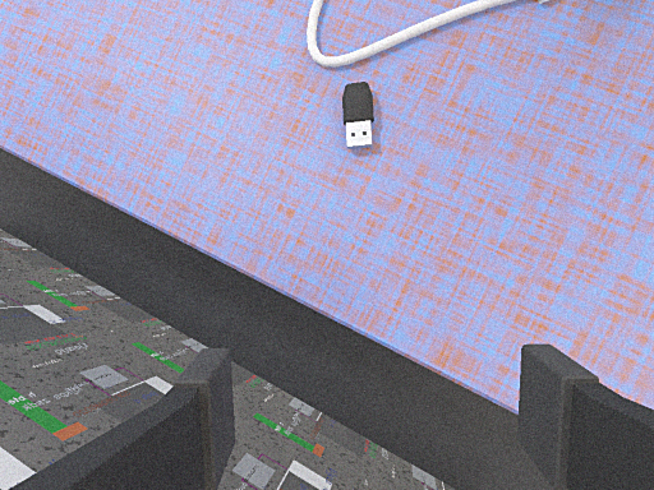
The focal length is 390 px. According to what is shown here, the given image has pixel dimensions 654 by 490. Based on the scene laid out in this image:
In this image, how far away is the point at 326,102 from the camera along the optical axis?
198 mm

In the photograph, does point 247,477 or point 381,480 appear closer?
point 247,477

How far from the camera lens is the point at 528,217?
176 millimetres

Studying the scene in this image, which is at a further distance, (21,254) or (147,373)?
(21,254)

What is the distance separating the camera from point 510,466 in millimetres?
812

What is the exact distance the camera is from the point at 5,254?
3.083ft

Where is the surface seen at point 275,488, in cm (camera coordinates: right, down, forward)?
(-7.6, 35.8, 57.3)

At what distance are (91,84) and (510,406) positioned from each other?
276mm

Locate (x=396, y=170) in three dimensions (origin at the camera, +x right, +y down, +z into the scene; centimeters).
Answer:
(3.4, -3.6, 18.8)

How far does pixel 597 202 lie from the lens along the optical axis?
0.562 ft

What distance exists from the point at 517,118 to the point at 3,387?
2.196ft

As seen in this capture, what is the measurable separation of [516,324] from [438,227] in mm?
55

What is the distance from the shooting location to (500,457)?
81.7 cm

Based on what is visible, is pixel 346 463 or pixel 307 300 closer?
pixel 307 300

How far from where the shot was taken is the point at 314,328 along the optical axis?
0.909 m

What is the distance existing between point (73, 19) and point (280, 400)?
78.8 cm

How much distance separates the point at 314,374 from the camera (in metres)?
0.901
